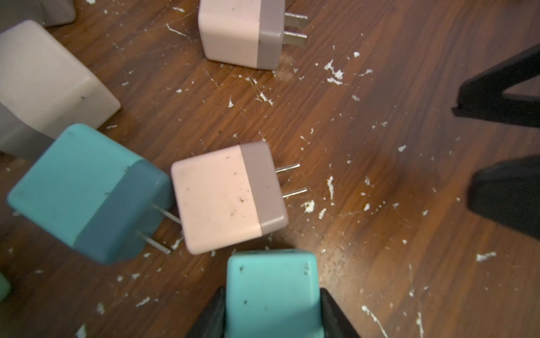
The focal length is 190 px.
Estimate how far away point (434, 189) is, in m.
0.132
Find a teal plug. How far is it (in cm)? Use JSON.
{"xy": [271, 295], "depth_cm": 7.2}
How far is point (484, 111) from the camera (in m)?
0.098
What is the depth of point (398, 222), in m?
0.123
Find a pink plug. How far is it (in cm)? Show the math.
Location: (228, 196)
Edge pixels: (227, 148), (252, 238)
Size in the image = √((252 − 227)² + (238 − 148)²) = 93 px
Real size ≈ 3.9 cm
Distance = focal length × real size / size in the image = 190 × 3.9 / 93 = 8.0 cm
